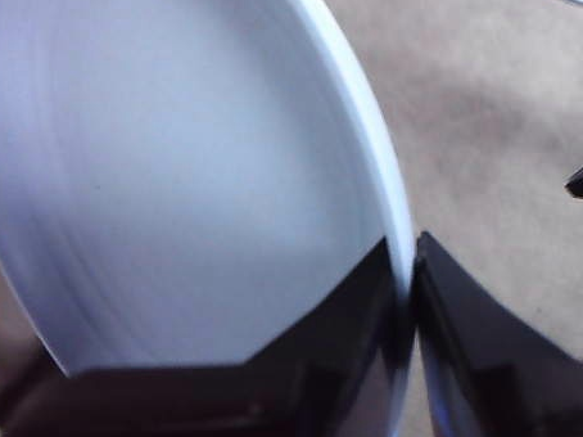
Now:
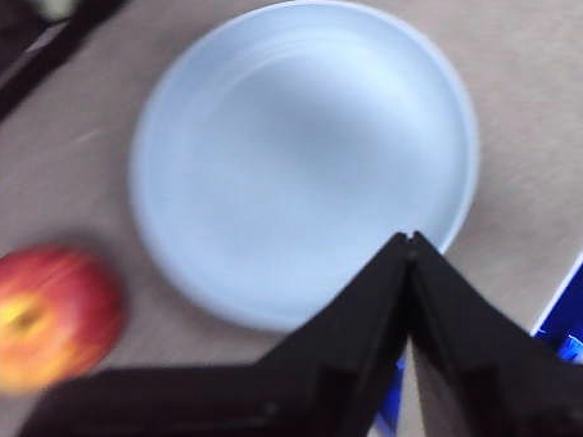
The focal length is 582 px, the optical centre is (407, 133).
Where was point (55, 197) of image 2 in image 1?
out of view
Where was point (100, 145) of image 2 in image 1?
out of view
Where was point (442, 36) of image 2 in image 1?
out of view
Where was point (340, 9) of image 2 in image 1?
out of view
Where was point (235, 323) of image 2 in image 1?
out of view
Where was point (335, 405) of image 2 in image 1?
on the gripper
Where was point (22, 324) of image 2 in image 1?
out of view
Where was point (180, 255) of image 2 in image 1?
out of view
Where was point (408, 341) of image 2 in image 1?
on the gripper
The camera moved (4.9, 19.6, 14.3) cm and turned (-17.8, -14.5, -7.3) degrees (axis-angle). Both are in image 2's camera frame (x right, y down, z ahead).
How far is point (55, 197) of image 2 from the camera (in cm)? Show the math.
Match in image 1: out of view, so can't triangulate
Depth ≈ 36.6 cm
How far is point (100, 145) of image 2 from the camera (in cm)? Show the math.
Match in image 1: out of view, so can't triangulate
Depth ≈ 37.4 cm
